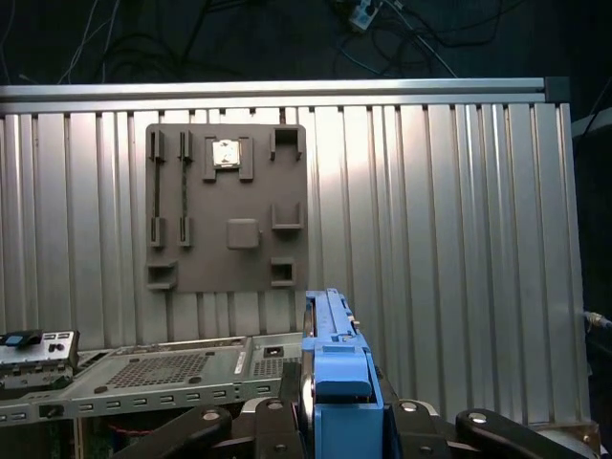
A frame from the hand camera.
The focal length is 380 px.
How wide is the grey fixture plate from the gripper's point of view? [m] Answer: ~0.200 meters
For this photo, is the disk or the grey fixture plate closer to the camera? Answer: the disk
